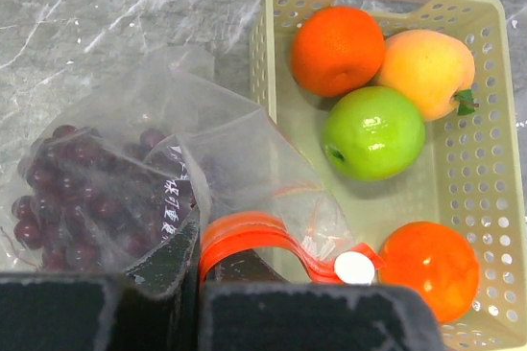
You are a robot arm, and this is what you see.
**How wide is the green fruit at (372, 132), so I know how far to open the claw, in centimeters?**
7.8 centimeters

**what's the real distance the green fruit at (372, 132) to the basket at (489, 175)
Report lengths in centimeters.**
My estimate is 11.8 centimeters.

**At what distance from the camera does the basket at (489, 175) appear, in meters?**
I'd say 0.315 meters.

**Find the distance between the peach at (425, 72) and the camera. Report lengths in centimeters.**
Roughly 30.2 centimeters from the viewpoint.

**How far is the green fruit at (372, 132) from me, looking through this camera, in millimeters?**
Around 287 millimeters.

